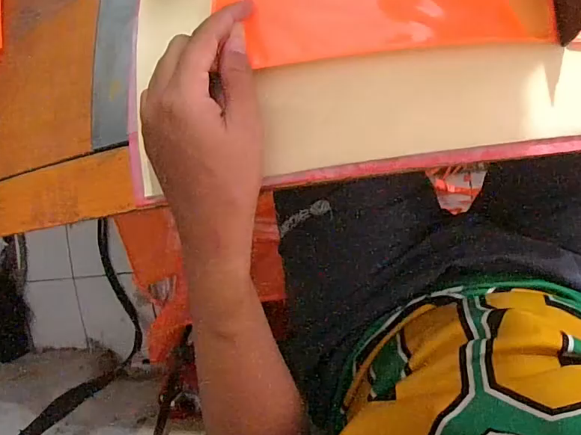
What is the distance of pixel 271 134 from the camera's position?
12.56 inches

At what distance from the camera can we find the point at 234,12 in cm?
28.4

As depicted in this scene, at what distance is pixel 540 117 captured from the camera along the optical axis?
26.4 cm

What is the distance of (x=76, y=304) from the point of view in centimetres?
145.9

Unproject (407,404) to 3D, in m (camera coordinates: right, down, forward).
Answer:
(0.075, 0.134, 0.302)

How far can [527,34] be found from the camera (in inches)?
10.29

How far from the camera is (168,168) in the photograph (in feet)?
0.942

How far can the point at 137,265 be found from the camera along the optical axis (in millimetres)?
1245

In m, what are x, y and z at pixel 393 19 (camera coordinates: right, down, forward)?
(0.062, -0.133, 0.285)

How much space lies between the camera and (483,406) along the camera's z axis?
26.2 cm

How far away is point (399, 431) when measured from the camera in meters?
0.280
